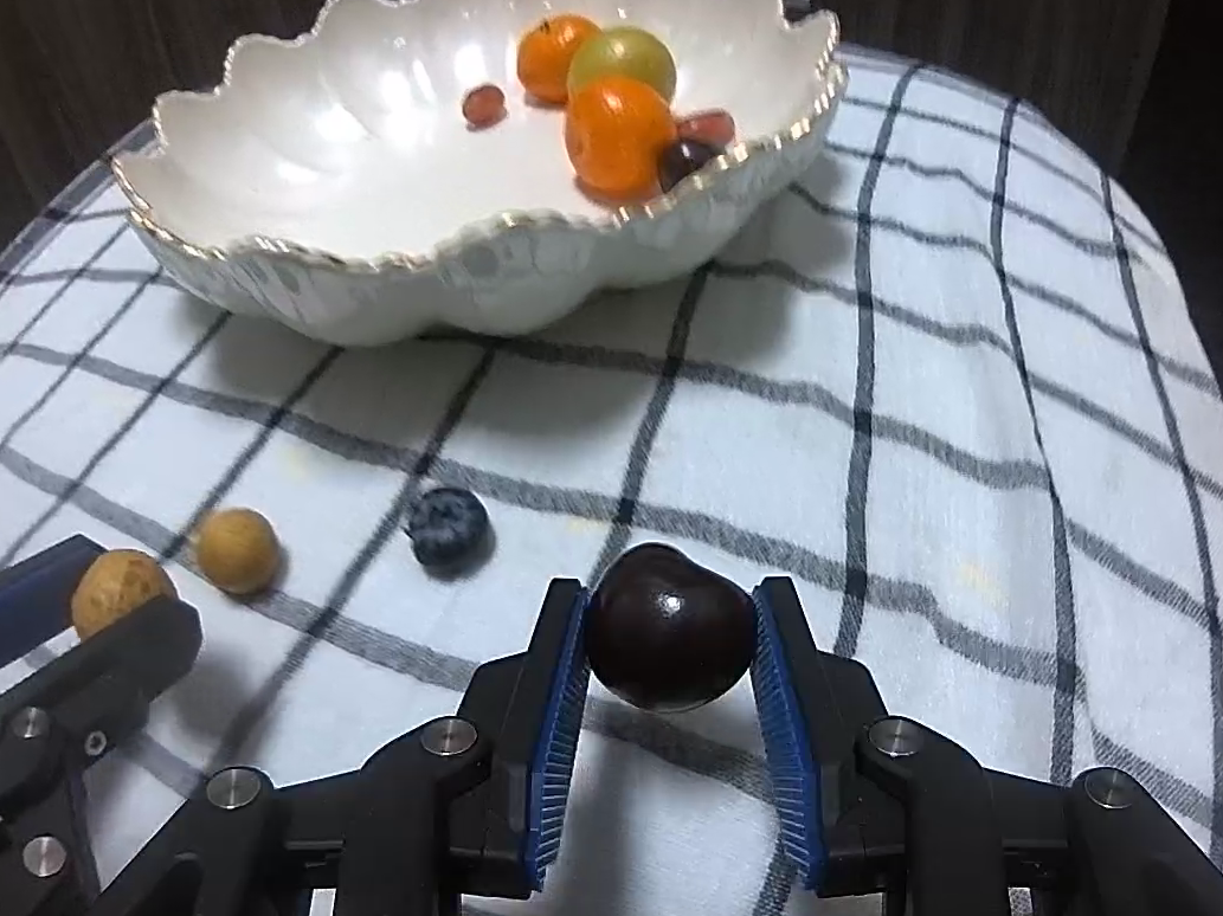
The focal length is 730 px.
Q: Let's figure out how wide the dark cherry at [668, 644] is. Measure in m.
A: roughly 0.027 meters
